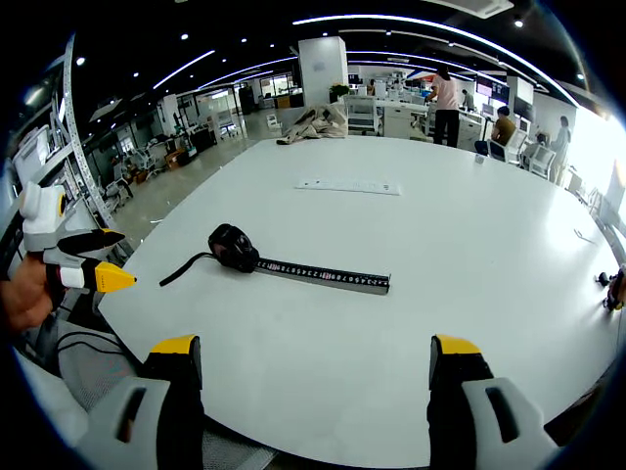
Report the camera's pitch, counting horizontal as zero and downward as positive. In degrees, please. 41 deg
